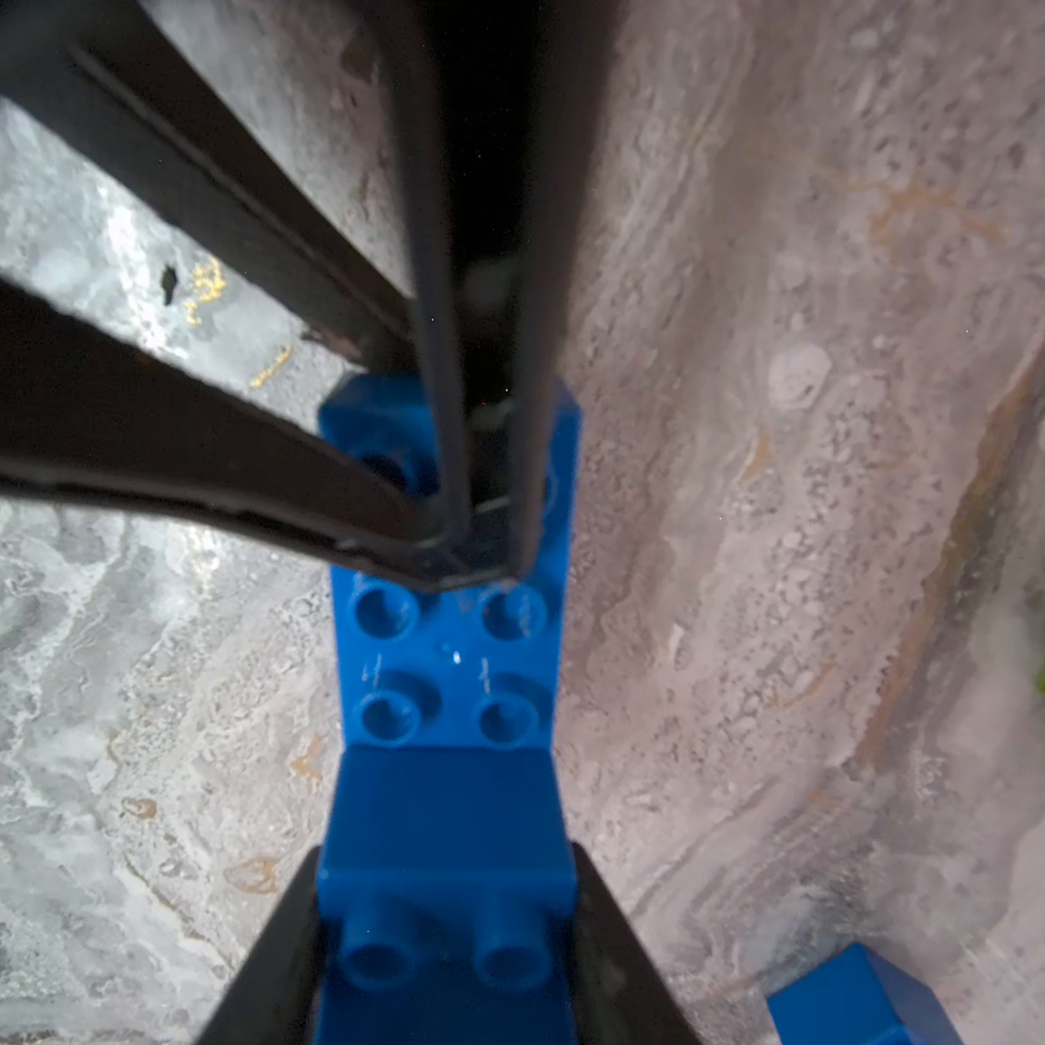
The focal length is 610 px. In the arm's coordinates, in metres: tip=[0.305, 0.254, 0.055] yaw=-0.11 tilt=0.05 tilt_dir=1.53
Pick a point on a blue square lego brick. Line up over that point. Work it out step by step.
Blue square lego brick: pixel (865, 1029)
Where the gripper would land: (441, 879)
Offset right in the picture ≈ 0.104 m
Offset up in the picture ≈ -0.080 m
Picture right, in the arm's axes = (cos(yaw), sin(yaw)) = (cos(-0.11), sin(-0.11)) = (0.994, -0.110)
Picture up, in the arm's axes = (-sin(yaw), cos(yaw)) = (0.110, 0.994)
Move = offset right * picture right + offset up * picture up = 0.104 * (0.994, -0.110) + (-0.080) * (0.110, 0.994) = (0.095, -0.091) m
Goal = tip + move = (0.305, 0.254) + (0.095, -0.091) = (0.400, 0.163) m
Distance to move = sqrt(0.095^2 + (-0.091)^2) = 0.132 m
Lined up to begin with (within 0.02 m)? 0.132 >= 0.02, so no
